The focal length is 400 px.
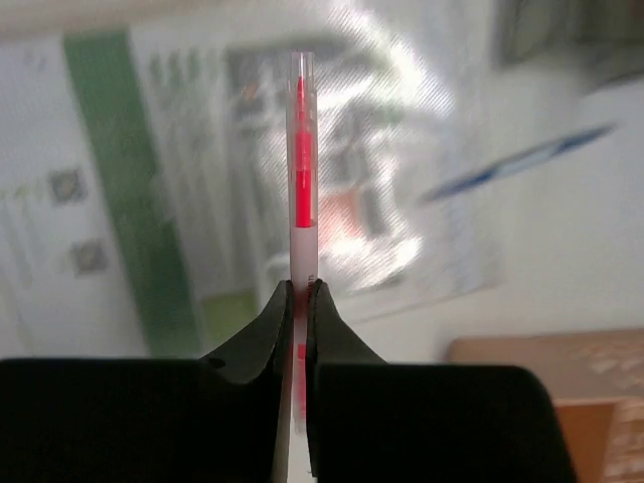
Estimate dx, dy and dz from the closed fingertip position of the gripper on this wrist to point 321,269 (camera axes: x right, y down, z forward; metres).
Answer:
(0.006, -0.002, 0.120)

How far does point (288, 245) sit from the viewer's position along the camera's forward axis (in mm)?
263

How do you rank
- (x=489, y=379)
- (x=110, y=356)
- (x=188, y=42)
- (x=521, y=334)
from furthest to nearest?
1. (x=521, y=334)
2. (x=110, y=356)
3. (x=188, y=42)
4. (x=489, y=379)

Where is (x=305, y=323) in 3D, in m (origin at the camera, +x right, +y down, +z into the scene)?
(-0.006, 0.026, 0.137)

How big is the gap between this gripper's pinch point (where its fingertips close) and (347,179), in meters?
0.129

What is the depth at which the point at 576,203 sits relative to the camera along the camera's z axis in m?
0.288

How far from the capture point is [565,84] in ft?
0.885

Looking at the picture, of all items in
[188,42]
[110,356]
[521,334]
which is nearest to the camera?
[188,42]

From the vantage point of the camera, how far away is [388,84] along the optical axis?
25.2 centimetres

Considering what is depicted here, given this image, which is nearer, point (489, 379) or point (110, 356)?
point (489, 379)

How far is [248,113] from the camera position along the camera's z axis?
9.64 inches

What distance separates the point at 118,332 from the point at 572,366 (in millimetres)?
300

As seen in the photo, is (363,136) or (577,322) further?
(577,322)

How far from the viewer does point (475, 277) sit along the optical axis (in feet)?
0.941

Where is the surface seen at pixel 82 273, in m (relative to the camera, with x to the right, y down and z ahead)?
(-0.154, 0.016, 0.250)

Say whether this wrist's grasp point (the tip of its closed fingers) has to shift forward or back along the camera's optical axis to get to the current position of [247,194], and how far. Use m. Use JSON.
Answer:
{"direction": "forward", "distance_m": 0.105}

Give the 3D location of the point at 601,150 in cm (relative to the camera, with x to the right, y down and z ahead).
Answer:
(20.2, -7.0, 28.3)

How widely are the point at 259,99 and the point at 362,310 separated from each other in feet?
0.514

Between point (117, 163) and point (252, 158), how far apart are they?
8.2cm

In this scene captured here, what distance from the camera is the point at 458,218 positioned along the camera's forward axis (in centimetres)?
27.6

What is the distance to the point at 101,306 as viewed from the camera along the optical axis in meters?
0.256

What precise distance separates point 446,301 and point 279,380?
0.743ft

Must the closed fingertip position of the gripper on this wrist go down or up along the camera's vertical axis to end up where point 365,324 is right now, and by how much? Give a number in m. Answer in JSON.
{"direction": "down", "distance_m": 0.039}

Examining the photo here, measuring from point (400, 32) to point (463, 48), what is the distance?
1.71 inches

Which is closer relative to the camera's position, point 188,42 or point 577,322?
point 188,42

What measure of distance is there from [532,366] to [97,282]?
0.287 meters

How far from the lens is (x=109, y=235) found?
24.8cm
